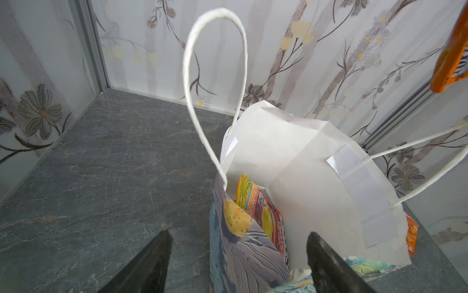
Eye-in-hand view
For alignment with the bright multicoloured snack packet at pixel x=252, y=200, the direction of travel is right.
The forward offset of the bright multicoloured snack packet at pixel x=252, y=200 from the gripper's fingertips along the approach axis is 13.8 cm.
